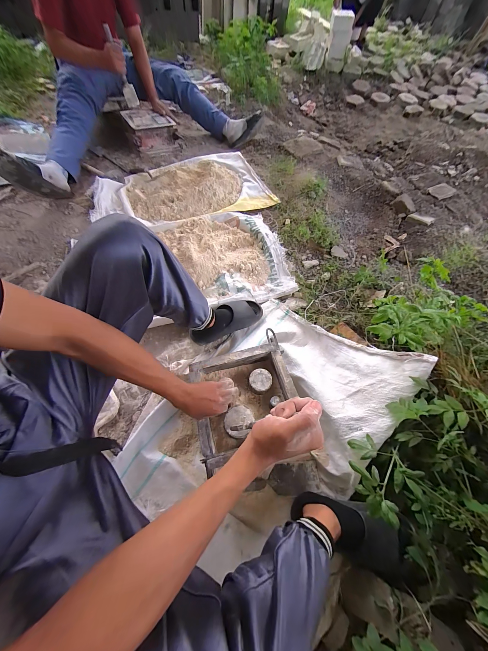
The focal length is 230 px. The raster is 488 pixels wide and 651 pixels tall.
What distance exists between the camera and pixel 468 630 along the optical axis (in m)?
0.440

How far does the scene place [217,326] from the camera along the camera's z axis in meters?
0.743

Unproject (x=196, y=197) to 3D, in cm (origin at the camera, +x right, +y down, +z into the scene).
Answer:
(-22.0, -58.8, 105.2)

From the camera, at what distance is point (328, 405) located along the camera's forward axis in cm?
58.3

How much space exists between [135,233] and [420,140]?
2116 mm

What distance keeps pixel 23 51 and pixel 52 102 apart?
1.572ft

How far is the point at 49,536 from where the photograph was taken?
0.294 metres

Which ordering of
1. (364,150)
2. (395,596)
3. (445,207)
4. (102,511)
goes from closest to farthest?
(102,511), (395,596), (445,207), (364,150)

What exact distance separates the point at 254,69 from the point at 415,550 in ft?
8.548

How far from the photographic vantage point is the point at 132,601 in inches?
7.50

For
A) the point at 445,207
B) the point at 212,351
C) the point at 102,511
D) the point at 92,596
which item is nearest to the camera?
the point at 92,596

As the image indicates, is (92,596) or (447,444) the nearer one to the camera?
(92,596)

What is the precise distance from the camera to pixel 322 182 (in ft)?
3.810

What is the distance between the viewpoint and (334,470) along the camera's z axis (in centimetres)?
56.6

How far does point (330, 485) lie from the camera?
572 mm

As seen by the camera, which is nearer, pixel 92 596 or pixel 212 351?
pixel 92 596

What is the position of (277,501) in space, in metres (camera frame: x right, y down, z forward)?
(0.083, 0.434, 0.564)

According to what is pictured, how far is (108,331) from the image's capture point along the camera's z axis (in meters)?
0.324

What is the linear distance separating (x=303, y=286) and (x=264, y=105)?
1.758m

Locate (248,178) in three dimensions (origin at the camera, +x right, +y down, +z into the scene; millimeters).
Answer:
(22, -766, 1196)

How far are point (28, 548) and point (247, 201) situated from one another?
1244mm

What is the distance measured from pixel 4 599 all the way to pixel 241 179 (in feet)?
4.687

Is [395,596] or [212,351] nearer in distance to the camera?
[395,596]
